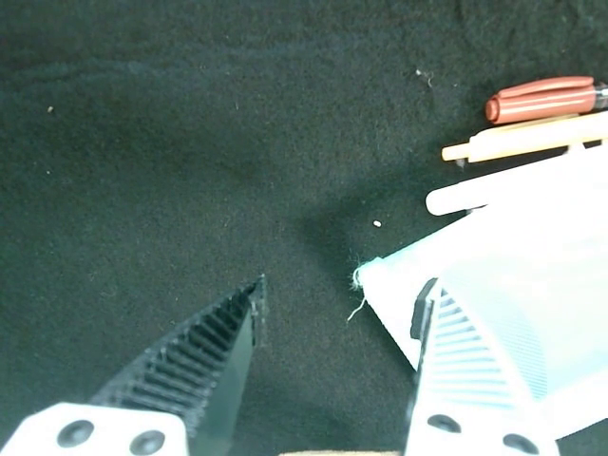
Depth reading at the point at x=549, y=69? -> Approx. 7 in.
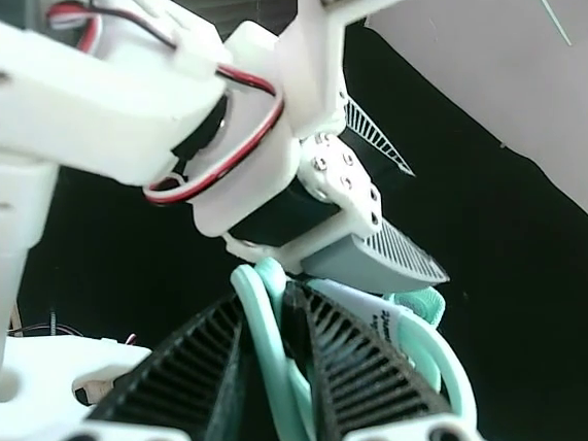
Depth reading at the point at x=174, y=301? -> Approx. 18 in.
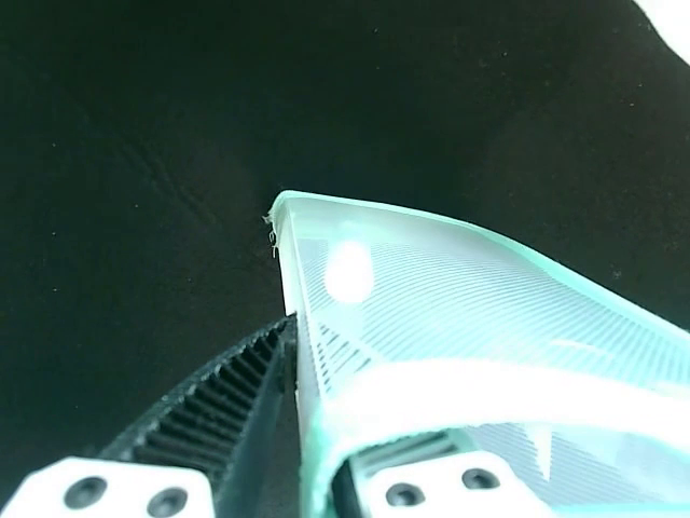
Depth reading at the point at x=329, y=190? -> Approx. 11 in.
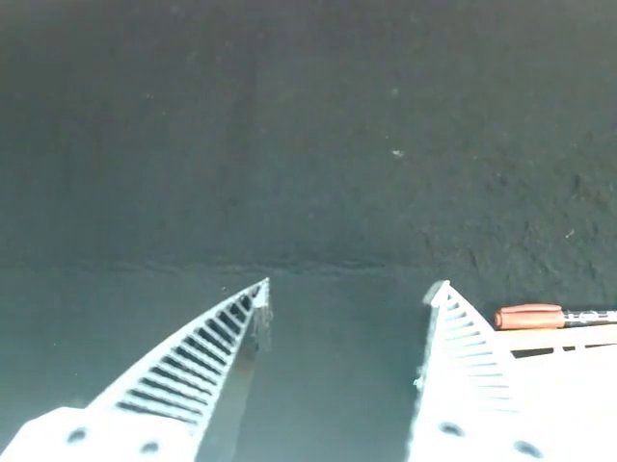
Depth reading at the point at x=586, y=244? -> Approx. 12 in.
